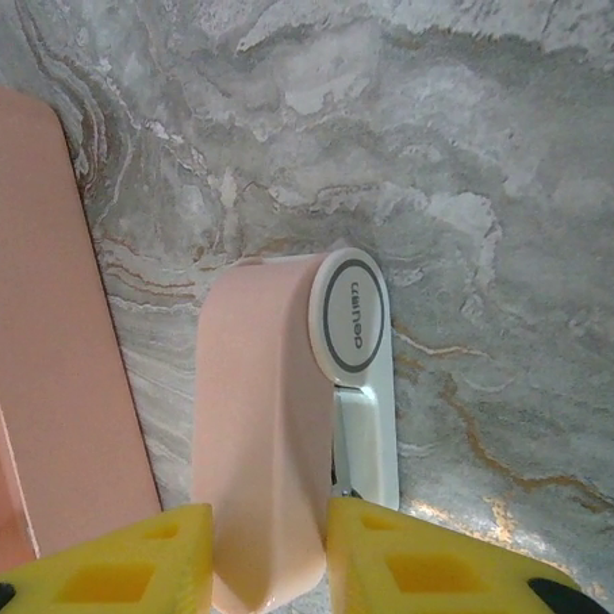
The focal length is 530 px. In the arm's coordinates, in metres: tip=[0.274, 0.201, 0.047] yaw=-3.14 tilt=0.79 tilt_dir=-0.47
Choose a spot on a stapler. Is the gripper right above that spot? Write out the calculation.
Stapler: pixel (257, 407)
Spot straight below the gripper: (271, 525)
Offset right in the image ≈ 0.000 m
Offset up in the image ≈ 0.022 m
Image right, in the arm's axes = (cos(yaw), sin(yaw)) = (cos(-3.14), sin(-3.14)) = (-1.000, -0.002)
Image up, in the arm's axes = (-sin(yaw), cos(yaw)) = (0.002, -1.000)
Move = offset right × image right + offset up × image up = 0.000 × (-1.000, -0.002) + 0.022 × (0.002, -1.000) = (0.000, -0.022) m
Target = tip + move = (0.274, 0.201) + (0.000, -0.022) = (0.274, 0.179) m
Distance to move = √(0.000² + (-0.022)²) = 0.022 m
Lined up (within 0.02 m)? 0.022 ≥ 0.02, so no
